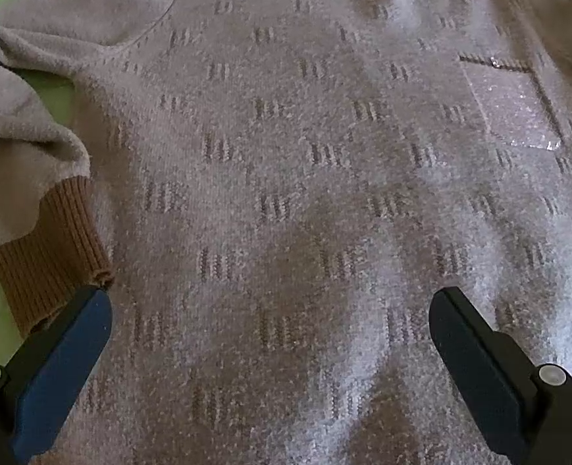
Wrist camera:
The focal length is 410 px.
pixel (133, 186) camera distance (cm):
23.0
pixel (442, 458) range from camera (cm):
17.7
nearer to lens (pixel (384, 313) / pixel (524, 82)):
pixel (384, 313)
